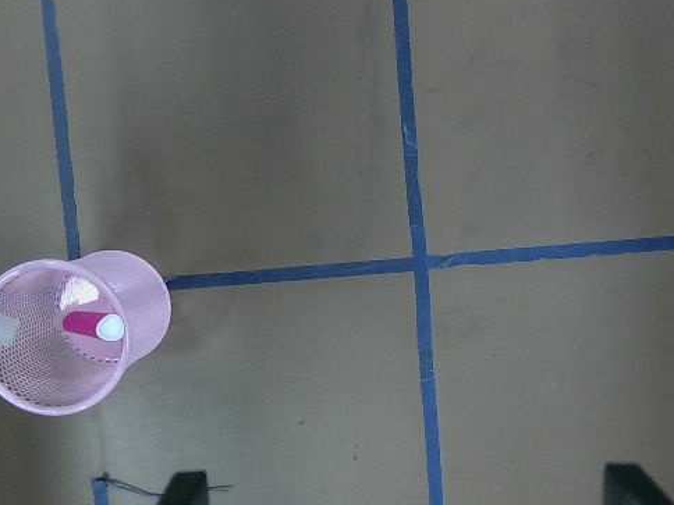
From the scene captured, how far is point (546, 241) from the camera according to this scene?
45.5cm

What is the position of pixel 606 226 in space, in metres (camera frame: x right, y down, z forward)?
(0.190, -0.019, 0.452)

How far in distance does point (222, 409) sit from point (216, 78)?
9.32 inches

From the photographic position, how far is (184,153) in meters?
0.458

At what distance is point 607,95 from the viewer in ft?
1.458

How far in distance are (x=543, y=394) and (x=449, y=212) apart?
0.149 meters

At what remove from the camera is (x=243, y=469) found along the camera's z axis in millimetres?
478

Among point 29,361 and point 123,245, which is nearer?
point 29,361

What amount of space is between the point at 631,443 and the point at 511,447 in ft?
0.285

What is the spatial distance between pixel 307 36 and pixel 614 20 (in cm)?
21.2

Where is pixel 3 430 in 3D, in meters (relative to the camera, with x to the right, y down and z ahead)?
(-0.245, 0.131, 0.482)

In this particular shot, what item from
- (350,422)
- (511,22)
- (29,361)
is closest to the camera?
(29,361)

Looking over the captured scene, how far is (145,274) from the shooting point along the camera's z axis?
0.445 meters

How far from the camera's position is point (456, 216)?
45.6 cm

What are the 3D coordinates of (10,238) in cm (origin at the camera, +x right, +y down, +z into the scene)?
(-23.3, -1.0, 46.8)

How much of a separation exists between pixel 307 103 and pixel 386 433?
24.3 centimetres

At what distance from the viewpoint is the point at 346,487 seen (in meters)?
0.476

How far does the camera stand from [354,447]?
1.553ft

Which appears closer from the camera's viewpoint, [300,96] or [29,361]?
[29,361]

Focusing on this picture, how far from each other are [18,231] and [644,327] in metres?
0.452

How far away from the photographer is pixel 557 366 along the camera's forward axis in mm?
463

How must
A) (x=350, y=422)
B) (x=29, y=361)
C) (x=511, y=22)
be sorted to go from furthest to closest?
1. (x=350, y=422)
2. (x=511, y=22)
3. (x=29, y=361)

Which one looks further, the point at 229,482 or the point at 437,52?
the point at 229,482
